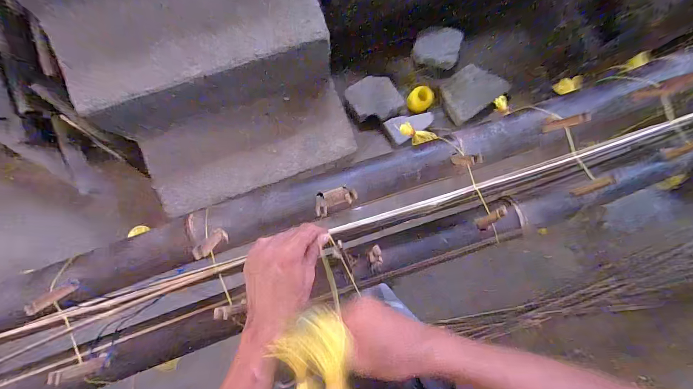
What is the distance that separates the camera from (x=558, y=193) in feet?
1.393

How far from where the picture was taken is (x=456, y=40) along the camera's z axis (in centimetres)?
128.5

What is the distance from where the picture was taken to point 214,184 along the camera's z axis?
1197 mm

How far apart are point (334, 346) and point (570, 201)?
37.9 centimetres

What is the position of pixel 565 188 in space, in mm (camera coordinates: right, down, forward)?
(301, -8, 418)

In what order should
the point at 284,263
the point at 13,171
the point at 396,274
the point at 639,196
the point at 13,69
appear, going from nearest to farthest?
the point at 284,263 → the point at 396,274 → the point at 639,196 → the point at 13,69 → the point at 13,171

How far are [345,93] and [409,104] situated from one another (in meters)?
0.285

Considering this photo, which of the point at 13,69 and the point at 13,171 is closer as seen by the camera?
the point at 13,69

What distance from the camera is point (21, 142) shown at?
1057 mm

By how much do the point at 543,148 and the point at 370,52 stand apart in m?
1.052

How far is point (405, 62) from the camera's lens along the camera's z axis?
1349 millimetres

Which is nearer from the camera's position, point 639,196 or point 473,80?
point 639,196

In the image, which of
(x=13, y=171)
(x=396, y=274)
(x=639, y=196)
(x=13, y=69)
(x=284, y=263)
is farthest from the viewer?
(x=13, y=171)

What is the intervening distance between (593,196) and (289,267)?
15.82 inches

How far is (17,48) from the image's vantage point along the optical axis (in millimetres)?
985

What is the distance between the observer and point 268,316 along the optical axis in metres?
0.305

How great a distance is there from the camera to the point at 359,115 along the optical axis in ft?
4.330

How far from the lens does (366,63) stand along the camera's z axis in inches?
52.14

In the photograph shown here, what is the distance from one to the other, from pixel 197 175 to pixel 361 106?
0.719m

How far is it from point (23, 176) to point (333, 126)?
1.436 meters

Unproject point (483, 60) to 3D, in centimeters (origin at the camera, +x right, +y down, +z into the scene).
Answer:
(57.5, -56.6, 128.1)

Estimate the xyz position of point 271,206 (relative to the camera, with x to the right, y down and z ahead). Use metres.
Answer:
(-0.098, 0.016, 0.400)

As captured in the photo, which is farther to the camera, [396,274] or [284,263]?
[396,274]
